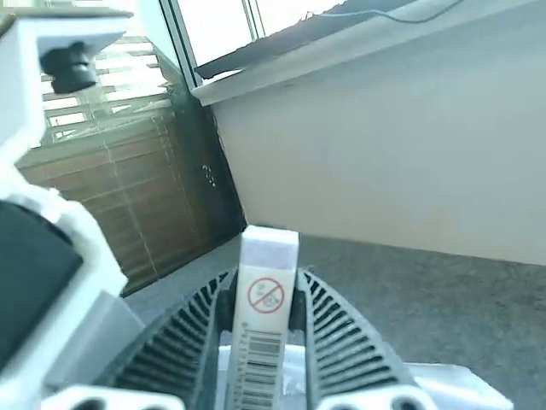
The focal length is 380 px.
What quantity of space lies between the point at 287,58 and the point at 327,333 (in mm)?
430

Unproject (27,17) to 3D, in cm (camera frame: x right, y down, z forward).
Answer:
(-6.3, -4.6, 9.4)

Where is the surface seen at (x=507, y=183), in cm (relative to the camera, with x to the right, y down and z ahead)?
(21.9, -2.2, 37.7)

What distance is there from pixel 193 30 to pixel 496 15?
0.487m

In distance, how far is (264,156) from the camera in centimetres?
62.4

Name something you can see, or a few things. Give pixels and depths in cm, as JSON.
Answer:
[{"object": "small white eraser block", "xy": [264, 317], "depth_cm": 11.0}]

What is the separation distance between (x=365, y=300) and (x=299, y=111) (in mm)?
267

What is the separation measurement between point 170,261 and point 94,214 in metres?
0.147

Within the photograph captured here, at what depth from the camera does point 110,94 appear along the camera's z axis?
615mm

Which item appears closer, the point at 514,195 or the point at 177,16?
the point at 514,195

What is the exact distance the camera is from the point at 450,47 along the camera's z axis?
14.15 inches

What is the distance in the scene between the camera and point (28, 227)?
84 millimetres

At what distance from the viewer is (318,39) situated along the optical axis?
0.424 metres

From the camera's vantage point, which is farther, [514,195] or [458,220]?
[458,220]

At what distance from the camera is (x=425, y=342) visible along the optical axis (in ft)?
1.081

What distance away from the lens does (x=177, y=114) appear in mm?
679

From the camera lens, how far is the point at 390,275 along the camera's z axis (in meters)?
0.442

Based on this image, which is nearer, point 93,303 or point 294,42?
point 93,303
